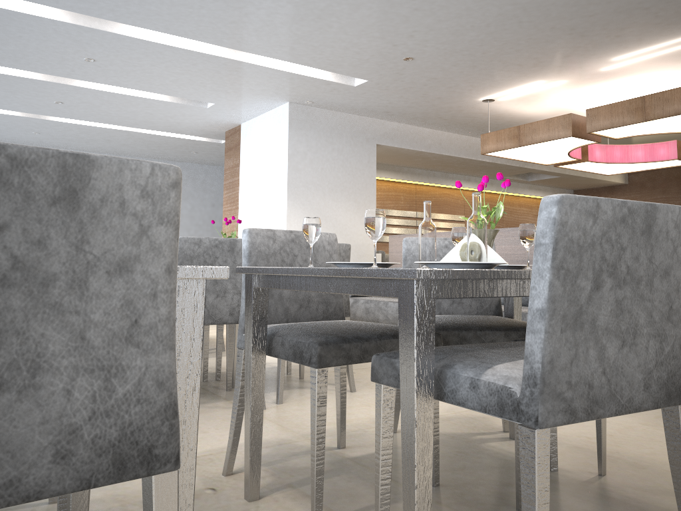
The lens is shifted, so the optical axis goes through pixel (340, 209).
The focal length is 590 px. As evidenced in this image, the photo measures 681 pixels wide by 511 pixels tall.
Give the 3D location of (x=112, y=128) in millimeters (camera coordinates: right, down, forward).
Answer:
(-3135, -1104, 8069)

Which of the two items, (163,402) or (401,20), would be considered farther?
(401,20)

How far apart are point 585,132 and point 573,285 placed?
5.17 meters

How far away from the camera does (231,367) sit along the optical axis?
302 centimetres

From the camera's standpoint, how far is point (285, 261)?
1.94 m

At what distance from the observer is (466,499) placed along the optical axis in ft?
5.35

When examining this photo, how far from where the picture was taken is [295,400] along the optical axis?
2.81 meters

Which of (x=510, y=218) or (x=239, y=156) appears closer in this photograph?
(x=239, y=156)

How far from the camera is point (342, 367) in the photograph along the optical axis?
2.05 metres

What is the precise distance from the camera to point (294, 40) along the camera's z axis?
4.86 meters

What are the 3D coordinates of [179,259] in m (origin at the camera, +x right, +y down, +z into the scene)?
(-0.68, 0.21, 2.50)

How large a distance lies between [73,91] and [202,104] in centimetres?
139

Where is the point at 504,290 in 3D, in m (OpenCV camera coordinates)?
(0.35, 0.17, 1.24)

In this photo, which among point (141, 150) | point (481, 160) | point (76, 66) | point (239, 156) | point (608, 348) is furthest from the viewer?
point (141, 150)

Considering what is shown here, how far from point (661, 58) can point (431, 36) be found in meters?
2.14

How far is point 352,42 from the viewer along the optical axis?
16.1 ft

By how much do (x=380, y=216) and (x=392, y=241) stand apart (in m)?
5.26

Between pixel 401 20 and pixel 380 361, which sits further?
pixel 401 20

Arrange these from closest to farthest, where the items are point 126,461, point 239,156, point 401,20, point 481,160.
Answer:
point 126,461
point 401,20
point 239,156
point 481,160

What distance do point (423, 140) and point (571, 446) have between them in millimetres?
5929

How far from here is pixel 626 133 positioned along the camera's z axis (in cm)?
546

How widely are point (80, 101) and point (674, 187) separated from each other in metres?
9.13

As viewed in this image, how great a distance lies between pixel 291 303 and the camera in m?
1.93
